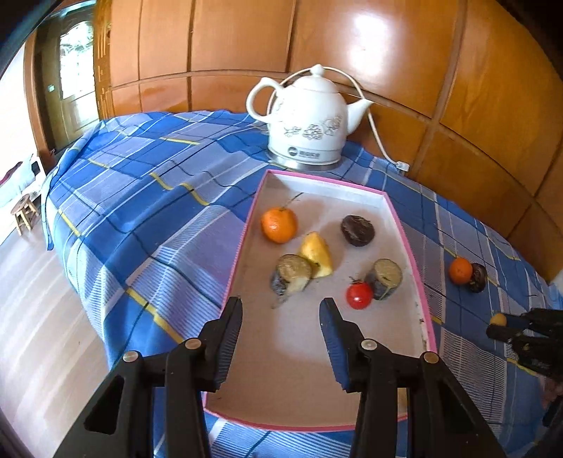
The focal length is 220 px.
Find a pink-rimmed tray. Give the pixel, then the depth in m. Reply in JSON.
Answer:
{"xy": [387, 241], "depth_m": 0.265}

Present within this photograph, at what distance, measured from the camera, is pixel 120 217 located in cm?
24.3

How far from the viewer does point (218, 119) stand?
560 millimetres

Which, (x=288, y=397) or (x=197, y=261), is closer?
(x=288, y=397)

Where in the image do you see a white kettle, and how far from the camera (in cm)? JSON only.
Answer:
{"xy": [310, 120], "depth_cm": 31.1}

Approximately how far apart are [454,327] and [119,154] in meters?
0.736

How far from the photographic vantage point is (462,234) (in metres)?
0.330

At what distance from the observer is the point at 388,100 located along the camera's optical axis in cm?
37.5

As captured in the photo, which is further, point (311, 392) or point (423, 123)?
point (423, 123)

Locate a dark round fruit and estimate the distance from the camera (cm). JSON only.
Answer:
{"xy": [358, 231], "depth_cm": 24.2}

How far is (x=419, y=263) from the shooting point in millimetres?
255

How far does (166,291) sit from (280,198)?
0.197 metres

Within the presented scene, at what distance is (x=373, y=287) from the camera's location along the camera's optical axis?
7.82 inches

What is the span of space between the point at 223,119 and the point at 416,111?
53.4 centimetres

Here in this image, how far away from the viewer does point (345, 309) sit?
0.195m

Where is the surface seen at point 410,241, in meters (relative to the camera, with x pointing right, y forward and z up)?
(0.195, 0.281, 0.006)

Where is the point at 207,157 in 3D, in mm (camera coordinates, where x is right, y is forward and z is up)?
(-133, 361, 163)

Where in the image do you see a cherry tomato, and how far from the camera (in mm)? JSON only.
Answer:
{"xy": [359, 295], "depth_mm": 183}

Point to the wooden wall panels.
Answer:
(475,88)

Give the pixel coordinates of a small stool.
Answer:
(23, 211)

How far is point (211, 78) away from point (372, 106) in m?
0.502

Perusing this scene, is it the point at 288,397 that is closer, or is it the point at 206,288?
the point at 288,397

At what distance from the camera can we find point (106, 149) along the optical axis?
0.423m
